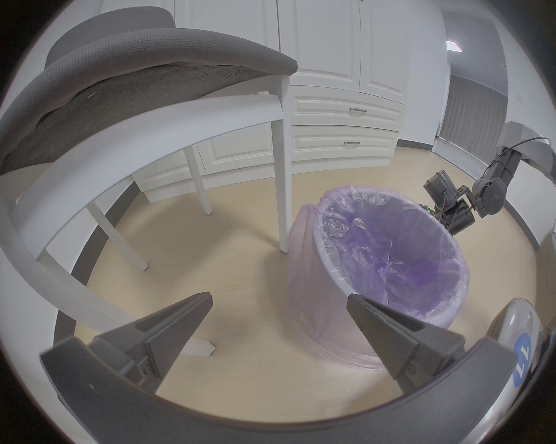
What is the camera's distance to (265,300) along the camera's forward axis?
0.34m

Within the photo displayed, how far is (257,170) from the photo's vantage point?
766mm

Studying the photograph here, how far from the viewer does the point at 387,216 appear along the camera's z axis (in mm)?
242

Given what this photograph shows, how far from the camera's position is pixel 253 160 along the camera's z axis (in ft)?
2.33

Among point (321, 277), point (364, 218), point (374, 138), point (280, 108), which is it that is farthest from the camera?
point (374, 138)

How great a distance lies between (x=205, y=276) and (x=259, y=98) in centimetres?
43.4

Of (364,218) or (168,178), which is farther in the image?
(168,178)

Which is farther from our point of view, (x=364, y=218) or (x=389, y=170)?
(x=389, y=170)

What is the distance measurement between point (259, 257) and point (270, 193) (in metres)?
0.35

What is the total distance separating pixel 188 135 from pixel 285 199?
230mm

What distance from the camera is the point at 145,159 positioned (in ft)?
0.26

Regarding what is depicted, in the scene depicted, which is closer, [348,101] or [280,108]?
[280,108]

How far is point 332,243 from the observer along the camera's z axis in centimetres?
17.6

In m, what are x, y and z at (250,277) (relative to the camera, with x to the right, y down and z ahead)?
(-0.072, 0.149, 0.390)

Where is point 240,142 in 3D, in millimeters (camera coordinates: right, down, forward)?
(-171, -369, 633)

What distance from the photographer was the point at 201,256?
1.464 ft

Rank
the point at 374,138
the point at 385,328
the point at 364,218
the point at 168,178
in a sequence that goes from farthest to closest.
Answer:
the point at 374,138 > the point at 168,178 > the point at 364,218 > the point at 385,328

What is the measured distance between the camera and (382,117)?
636 millimetres

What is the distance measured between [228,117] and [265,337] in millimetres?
388

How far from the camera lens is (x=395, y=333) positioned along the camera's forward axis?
0.04 meters

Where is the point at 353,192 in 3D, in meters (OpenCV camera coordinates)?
(0.129, -0.052, 0.236)

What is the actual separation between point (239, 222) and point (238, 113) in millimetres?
444

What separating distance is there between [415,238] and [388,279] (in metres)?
0.09
